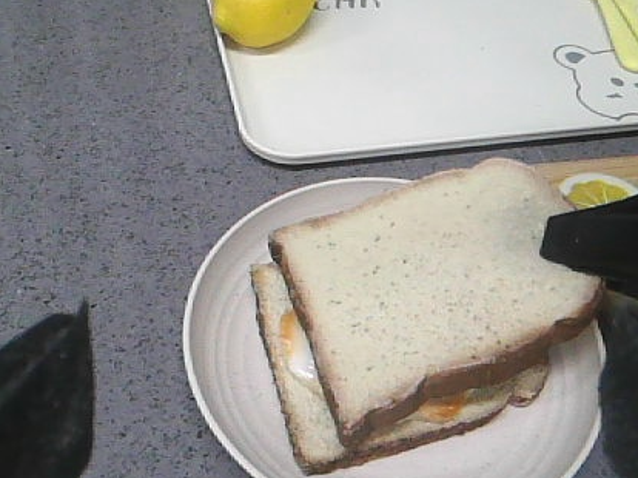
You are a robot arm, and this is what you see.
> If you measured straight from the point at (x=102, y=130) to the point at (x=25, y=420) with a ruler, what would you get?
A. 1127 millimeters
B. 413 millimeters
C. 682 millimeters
B
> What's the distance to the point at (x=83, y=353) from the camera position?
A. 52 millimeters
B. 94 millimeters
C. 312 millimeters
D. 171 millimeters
B
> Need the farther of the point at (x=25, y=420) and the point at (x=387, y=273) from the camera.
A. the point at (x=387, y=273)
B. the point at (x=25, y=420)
A
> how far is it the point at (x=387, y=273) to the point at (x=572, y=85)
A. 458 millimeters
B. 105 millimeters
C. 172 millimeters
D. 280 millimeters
D
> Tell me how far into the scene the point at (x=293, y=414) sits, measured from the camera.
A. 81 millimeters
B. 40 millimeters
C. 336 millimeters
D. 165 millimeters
C
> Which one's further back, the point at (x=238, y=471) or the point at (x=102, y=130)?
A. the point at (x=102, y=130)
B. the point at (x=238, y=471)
A
